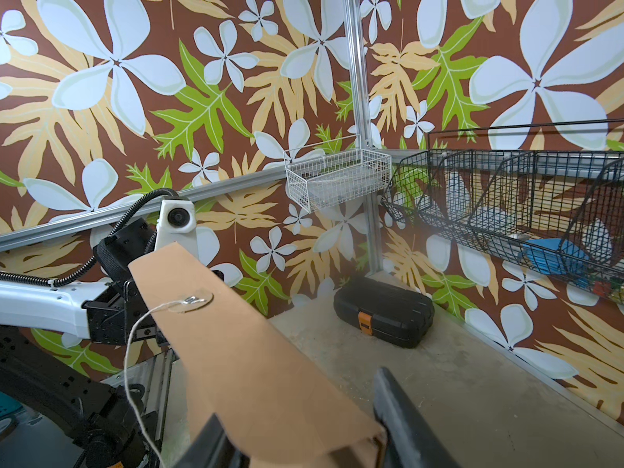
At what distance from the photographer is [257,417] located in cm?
7.2

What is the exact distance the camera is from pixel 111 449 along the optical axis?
0.434 meters

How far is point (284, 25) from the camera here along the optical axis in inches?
26.98

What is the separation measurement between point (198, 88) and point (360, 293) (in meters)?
0.649

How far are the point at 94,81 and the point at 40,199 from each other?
266mm

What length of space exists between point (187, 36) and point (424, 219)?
0.718 m

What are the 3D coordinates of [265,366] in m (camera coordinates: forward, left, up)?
(0.089, 0.016, -0.042)

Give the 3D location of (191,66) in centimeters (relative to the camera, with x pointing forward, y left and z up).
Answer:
(62.5, 28.6, 37.0)

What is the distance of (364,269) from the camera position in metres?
1.008

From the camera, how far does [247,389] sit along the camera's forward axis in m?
0.081

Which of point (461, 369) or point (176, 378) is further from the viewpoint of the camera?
point (176, 378)

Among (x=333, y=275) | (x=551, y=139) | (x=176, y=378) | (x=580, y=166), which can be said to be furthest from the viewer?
(x=333, y=275)

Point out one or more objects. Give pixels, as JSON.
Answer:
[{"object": "white string", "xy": [125, 377]}]

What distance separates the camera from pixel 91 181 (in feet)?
1.977

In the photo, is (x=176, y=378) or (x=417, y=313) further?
(x=176, y=378)

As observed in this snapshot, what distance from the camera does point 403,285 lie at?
2.887 feet

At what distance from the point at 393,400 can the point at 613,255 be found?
0.515 meters

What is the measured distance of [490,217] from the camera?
1.764 feet
